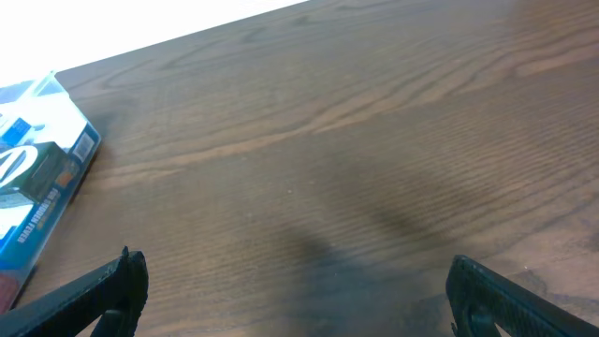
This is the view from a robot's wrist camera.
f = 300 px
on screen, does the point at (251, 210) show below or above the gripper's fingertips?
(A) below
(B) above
B
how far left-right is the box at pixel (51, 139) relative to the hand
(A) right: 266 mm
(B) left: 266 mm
B
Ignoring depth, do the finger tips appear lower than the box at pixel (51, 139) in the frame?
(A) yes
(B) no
A
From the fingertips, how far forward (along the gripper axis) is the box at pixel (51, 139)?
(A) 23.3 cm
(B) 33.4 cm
A
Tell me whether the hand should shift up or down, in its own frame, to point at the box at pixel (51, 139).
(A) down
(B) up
A
